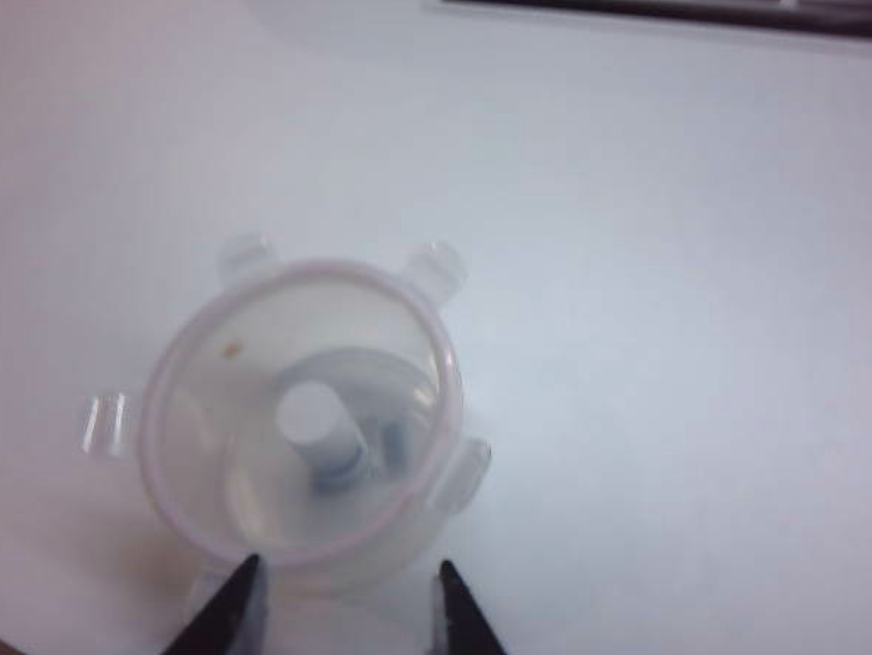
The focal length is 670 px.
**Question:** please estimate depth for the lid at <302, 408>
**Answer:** Roughly 32.3cm.

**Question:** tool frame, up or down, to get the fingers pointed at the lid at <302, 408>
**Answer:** It's down in the gripper's frame.

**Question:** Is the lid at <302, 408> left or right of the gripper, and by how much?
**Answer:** It comes to 4.7cm to the left.

